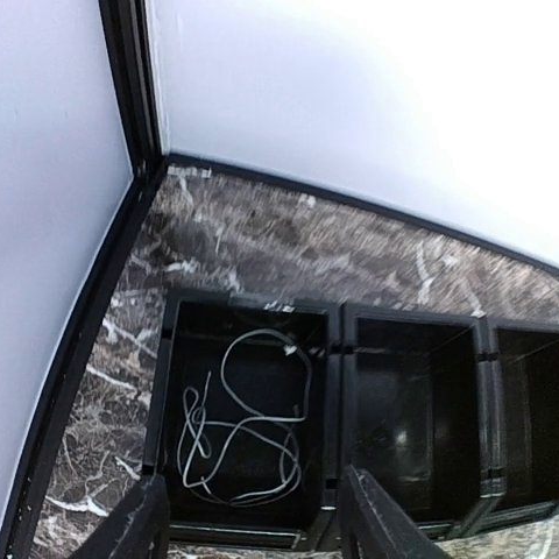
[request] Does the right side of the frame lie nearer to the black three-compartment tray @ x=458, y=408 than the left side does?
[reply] yes
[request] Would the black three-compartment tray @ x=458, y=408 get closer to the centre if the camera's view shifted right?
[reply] yes
